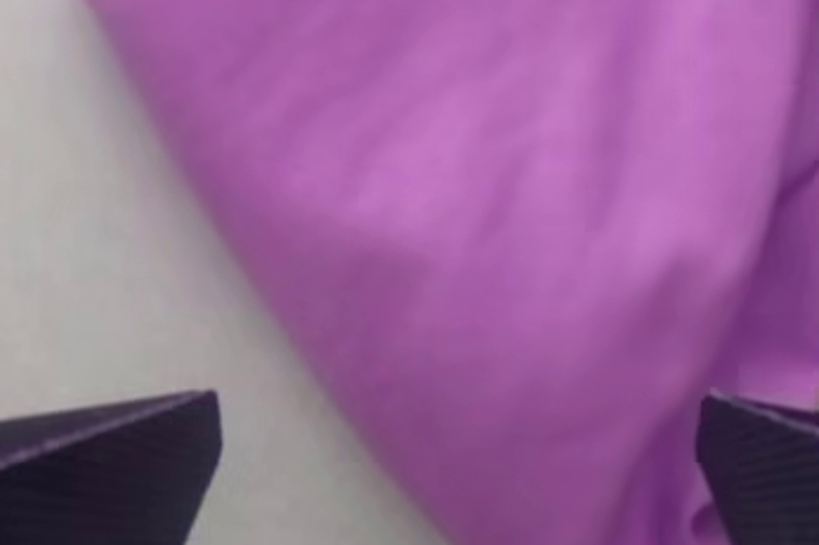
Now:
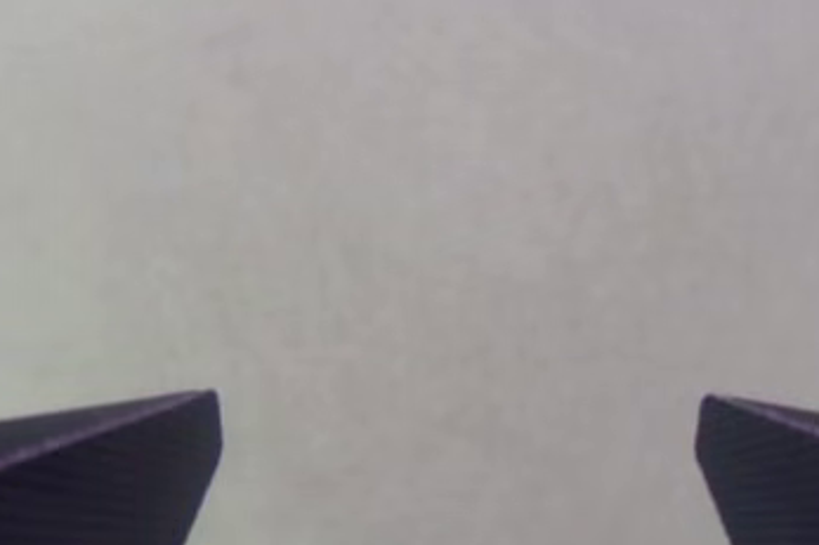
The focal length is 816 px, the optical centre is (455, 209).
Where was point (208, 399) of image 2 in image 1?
on the gripper
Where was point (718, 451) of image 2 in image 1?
on the gripper
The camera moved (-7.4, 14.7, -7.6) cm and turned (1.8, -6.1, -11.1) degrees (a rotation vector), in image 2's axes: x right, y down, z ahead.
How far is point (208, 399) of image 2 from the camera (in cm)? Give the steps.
In image 1: it moves with the camera, so can't triangulate
Depth by eye ≈ 10.4 cm
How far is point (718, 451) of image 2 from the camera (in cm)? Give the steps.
In image 1: it moves with the camera, so can't triangulate
Depth by eye ≈ 10.1 cm
